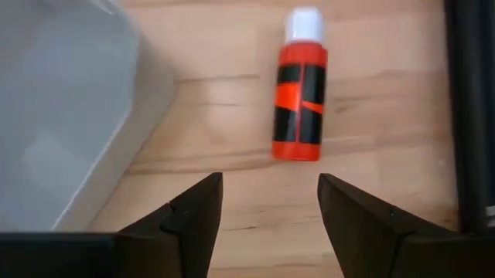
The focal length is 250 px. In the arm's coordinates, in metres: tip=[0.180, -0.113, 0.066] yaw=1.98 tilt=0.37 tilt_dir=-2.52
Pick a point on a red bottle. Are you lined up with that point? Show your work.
Red bottle: at (299, 99)
Spot straight below the gripper: (270, 165)
Gap right in the picture ≈ 0.017 m
Gap up in the picture ≈ 0.045 m
Picture right, in the arm's axes = (cos(yaw), sin(yaw)) = (cos(1.98), sin(1.98)) = (-0.398, 0.917)
Picture up, in the arm's axes = (-sin(yaw), cos(yaw)) = (-0.917, -0.398)
Move = gap right * picture right + gap up * picture up = 0.017 * (-0.398, 0.917) + 0.045 * (-0.917, -0.398) = (-0.048, -0.002) m
New position = tip + move = (0.180, -0.113) + (-0.048, -0.002) = (0.132, -0.115) m
Distance to move = sqrt((-0.048)^2 + (-0.002)^2) = 0.048 m
Lined up (within 0.02 m)? 0.048 >= 0.02, so no
